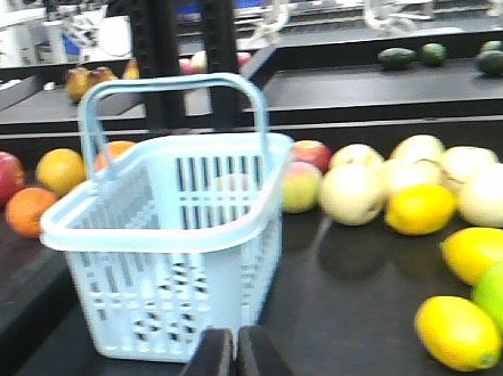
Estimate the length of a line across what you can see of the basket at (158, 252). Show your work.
True size ≈ 26.6 cm
Edge pixels: (147, 358), (178, 77)
Apparent size = √((178 − 147)² + (358 − 77)²) = 283 px
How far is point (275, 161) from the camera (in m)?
0.66
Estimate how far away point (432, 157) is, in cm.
81.1
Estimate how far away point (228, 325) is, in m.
0.50
